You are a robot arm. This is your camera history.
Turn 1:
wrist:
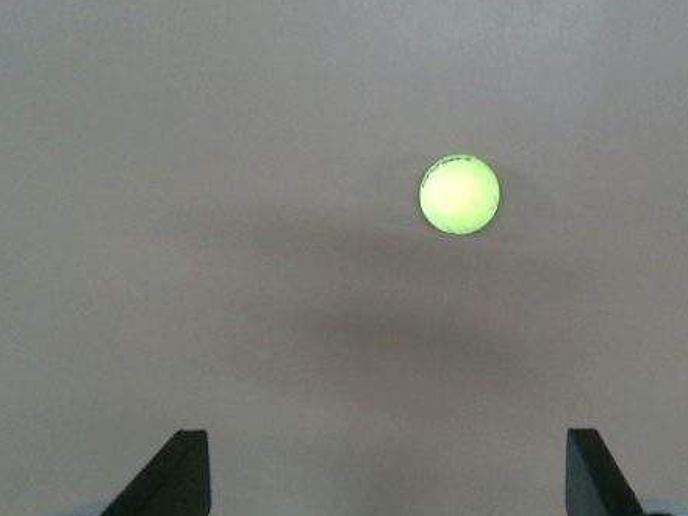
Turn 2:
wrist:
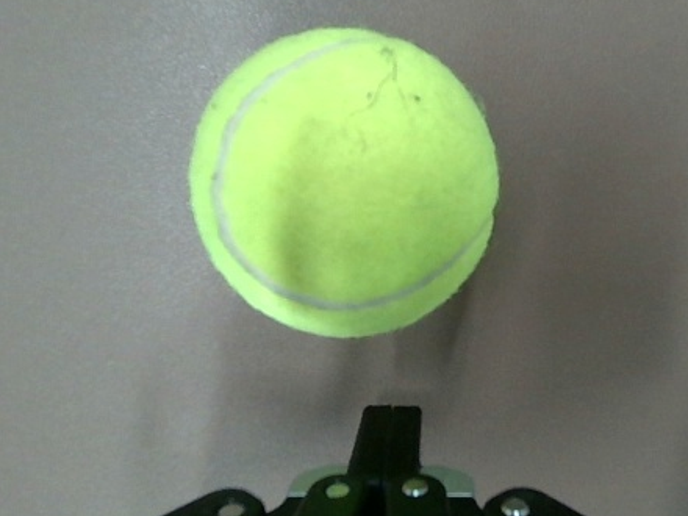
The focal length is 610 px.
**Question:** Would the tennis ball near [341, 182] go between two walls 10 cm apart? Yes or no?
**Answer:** Yes

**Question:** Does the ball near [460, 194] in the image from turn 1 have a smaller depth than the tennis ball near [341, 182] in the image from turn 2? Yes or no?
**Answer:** No

